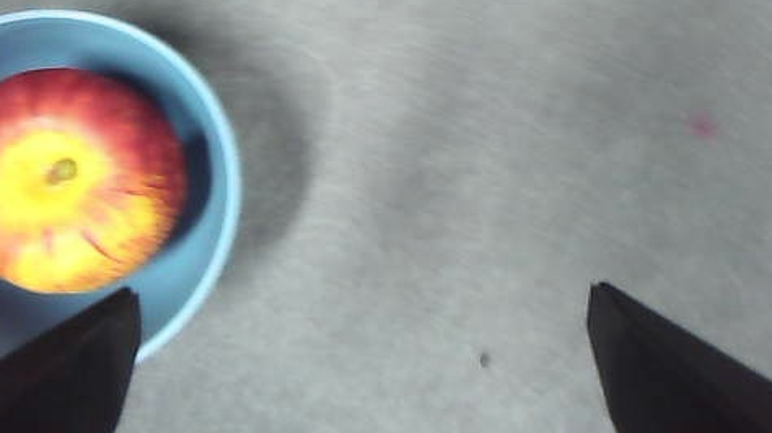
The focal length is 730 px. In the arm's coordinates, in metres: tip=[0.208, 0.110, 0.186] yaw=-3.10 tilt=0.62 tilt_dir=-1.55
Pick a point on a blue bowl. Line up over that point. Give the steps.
Blue bowl: at (202, 235)
Going straight down, the gripper lands at: (356, 313)
Offset right in the image ≈ -0.055 m
Offset up in the image ≈ 0.026 m
Image right, in the arm's axes = (cos(yaw), sin(yaw)) = (cos(-3.10), sin(-3.10)) = (-0.999, -0.042)
Image up, in the arm's axes = (-sin(yaw), cos(yaw)) = (0.042, -0.999)
Move = offset right · image right + offset up · image up = -0.055 · (-0.999, -0.042) + 0.026 · (0.042, -0.999) = (0.056, -0.024) m
New position = tip + move = (0.208, 0.110) + (0.056, -0.024) = (0.264, 0.086) m
Length of the move = √(0.056² + (-0.024)²) = 0.061 m
Lined up to begin with (within 0.02 m)? 0.061 ≥ 0.02, so no
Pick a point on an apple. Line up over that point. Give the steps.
Apple: at (64, 178)
Going straight down, the gripper lands at: (356, 313)
Offset right in the image ≈ -0.089 m
Offset up in the image ≈ 0.039 m
Image right, in the arm's axes = (cos(yaw), sin(yaw)) = (cos(-3.10), sin(-3.10)) = (-0.999, -0.042)
Image up, in the arm's axes = (-sin(yaw), cos(yaw)) = (0.042, -0.999)
Move = offset right · image right + offset up · image up = -0.089 · (-0.999, -0.042) + 0.039 · (0.042, -0.999) = (0.091, -0.035) m
New position = tip + move = (0.208, 0.110) + (0.091, -0.035) = (0.299, 0.075) m
Length of the move = √(0.091² + (-0.035)²) = 0.097 m
Lined up to begin with (within 0.02 m)? 0.097 ≥ 0.02, so no
